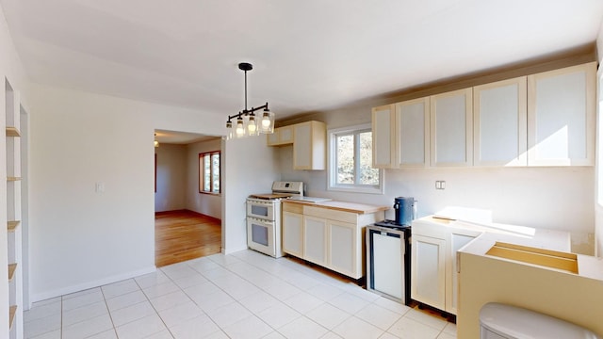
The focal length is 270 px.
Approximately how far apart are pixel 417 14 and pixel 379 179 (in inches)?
89.9

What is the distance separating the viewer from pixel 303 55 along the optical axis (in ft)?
7.09

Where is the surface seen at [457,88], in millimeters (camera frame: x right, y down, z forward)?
(1652, -853, 2854)

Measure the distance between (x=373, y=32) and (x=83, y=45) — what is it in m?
2.10

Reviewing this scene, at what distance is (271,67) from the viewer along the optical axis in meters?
2.40

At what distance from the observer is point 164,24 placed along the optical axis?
5.60 feet

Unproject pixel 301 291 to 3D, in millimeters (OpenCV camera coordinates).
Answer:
(5, 1385, 3057)

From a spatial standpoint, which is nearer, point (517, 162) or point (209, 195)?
point (517, 162)

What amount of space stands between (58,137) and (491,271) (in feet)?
13.6

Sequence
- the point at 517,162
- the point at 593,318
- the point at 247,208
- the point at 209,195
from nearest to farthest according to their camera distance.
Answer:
the point at 593,318 < the point at 517,162 < the point at 247,208 < the point at 209,195

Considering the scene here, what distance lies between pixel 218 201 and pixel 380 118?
5.36 metres

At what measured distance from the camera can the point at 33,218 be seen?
284 centimetres

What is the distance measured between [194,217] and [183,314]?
537cm

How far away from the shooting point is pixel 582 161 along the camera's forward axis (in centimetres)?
197

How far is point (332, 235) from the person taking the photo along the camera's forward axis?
136 inches

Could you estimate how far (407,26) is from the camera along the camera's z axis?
1742mm

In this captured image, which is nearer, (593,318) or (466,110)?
(593,318)

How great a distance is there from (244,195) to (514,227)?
3671 millimetres

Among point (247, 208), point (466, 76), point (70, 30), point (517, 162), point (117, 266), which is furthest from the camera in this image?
point (247, 208)

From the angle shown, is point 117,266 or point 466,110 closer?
point 466,110

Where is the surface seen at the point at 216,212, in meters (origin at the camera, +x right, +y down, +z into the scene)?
(-2.33, 1.17, 7.37)

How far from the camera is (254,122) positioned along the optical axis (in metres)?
2.32

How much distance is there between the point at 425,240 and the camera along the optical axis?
2.58 metres
